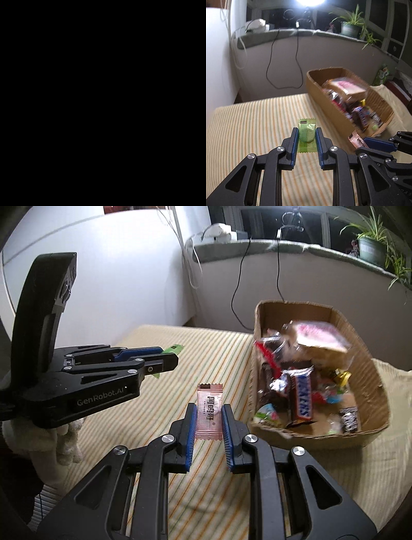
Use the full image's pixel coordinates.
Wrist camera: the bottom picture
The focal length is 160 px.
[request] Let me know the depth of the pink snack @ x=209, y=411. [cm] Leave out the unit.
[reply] 12.4
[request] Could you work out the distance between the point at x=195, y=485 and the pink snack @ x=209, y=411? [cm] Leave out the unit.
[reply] 9.1
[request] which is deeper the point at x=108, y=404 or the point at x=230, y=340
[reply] point at x=230, y=340
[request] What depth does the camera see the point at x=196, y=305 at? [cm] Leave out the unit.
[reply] 68.0
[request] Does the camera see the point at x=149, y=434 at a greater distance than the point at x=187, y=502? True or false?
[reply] True
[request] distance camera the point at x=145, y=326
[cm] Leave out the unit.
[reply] 42.1
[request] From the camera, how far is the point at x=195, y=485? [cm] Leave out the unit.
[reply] 13.4
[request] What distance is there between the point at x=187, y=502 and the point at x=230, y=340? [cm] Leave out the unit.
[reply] 27.5
